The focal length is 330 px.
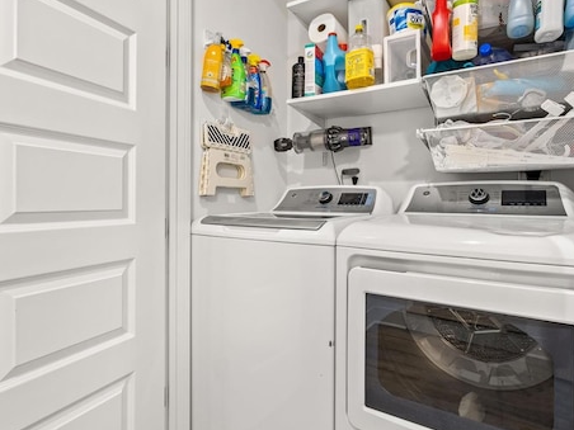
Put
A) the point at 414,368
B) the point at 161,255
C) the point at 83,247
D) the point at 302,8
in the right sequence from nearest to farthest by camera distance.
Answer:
the point at 414,368, the point at 83,247, the point at 161,255, the point at 302,8

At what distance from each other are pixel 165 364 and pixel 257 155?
1.04 metres

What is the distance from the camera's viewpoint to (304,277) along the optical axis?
3.38 feet

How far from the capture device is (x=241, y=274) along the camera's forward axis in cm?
119

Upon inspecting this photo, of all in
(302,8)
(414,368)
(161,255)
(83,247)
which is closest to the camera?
(414,368)

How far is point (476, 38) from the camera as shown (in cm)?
108

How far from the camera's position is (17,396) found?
97 centimetres

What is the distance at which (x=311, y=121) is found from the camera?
6.23 feet

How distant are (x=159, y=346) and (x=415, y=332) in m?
0.96

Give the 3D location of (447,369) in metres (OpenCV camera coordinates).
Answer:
(0.43, 0.41, 0.85)

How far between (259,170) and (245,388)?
1.04 metres

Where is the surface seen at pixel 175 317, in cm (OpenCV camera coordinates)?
(-43, 40, 136)

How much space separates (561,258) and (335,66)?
126 cm

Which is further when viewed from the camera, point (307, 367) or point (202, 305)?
point (202, 305)

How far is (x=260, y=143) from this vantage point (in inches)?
70.7

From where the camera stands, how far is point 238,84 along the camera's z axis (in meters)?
1.52

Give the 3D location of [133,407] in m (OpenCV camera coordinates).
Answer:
(-0.53, 0.68, 1.25)

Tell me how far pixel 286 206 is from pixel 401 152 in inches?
25.9

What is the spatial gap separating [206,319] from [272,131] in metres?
1.05

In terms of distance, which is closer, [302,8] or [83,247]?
[83,247]

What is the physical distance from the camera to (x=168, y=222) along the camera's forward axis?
1.34 metres

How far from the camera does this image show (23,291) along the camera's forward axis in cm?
97

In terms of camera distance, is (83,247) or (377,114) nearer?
(83,247)
